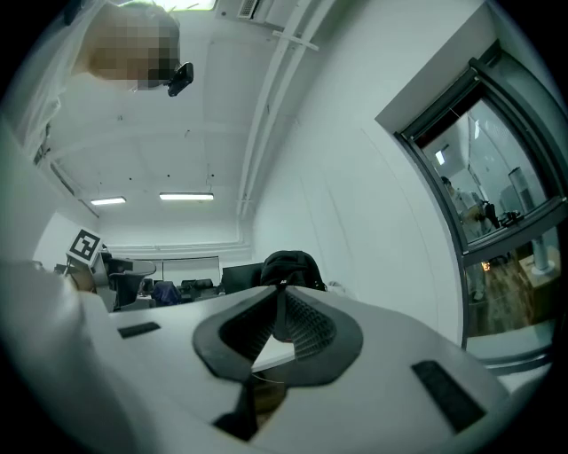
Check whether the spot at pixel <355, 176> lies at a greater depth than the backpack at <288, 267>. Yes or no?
Yes
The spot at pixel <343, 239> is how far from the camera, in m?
0.912 m
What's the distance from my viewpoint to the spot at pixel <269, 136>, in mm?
1660 mm
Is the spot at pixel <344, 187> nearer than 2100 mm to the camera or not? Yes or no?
Yes
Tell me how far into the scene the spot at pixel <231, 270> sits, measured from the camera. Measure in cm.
94.9 cm
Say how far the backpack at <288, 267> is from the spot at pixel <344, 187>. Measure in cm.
67.1 cm
